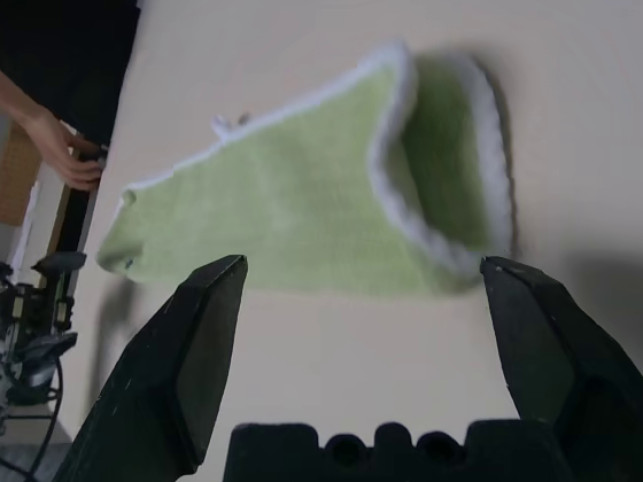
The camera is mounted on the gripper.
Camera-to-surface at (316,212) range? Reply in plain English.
Maybe 0.257 m.
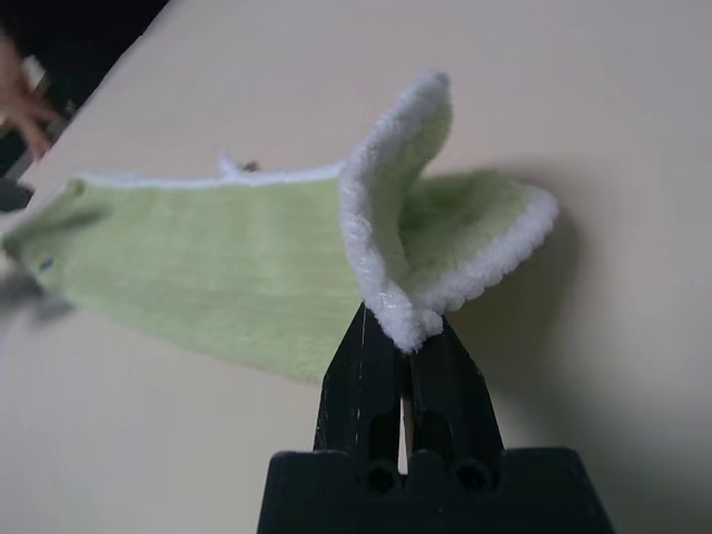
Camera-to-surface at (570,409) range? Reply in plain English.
Maybe 0.148 m.
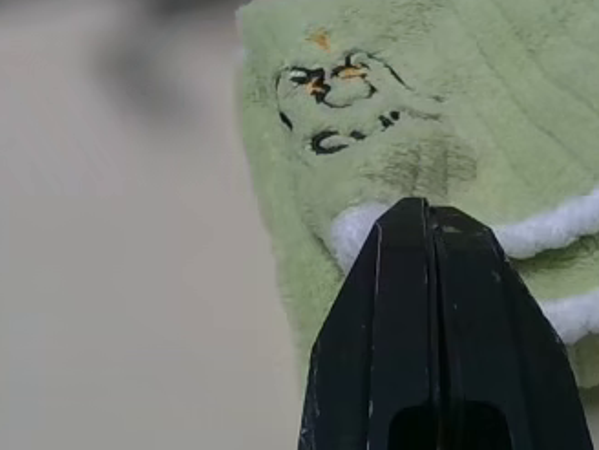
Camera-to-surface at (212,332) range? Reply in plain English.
Maybe 0.200 m.
